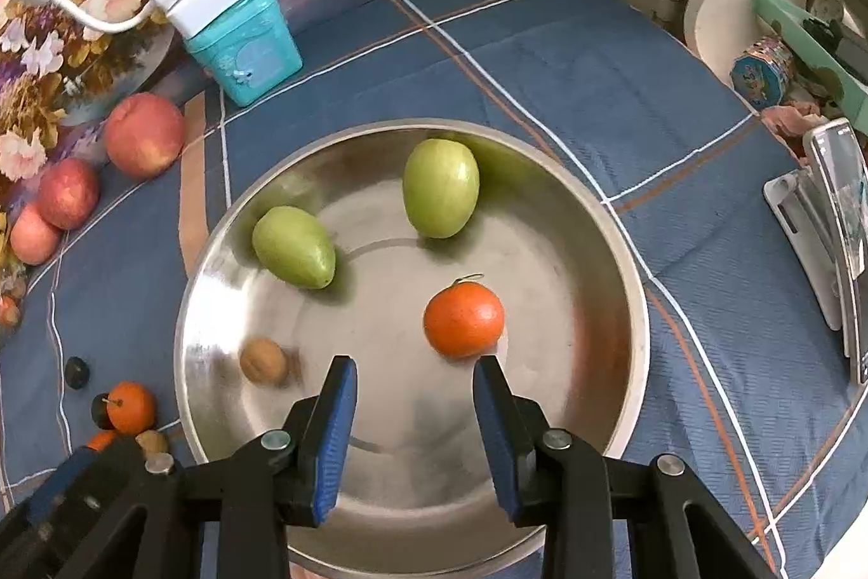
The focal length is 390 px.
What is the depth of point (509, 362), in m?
0.174
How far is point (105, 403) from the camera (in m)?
0.189
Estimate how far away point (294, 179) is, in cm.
20.9
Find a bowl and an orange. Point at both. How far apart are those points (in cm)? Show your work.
Bowl: at (630, 276), depth ≈ 14.6 cm
Orange: at (463, 318), depth ≈ 15.4 cm
Offset across the image ≈ 7.3 cm
Depth offset = 15.4 - 14.6 = 0.8 cm
Total distance = sqrt(offset across the image^2 + depth offset^2) = sqrt(7.3^2 + 0.8^2) = 7.3 cm
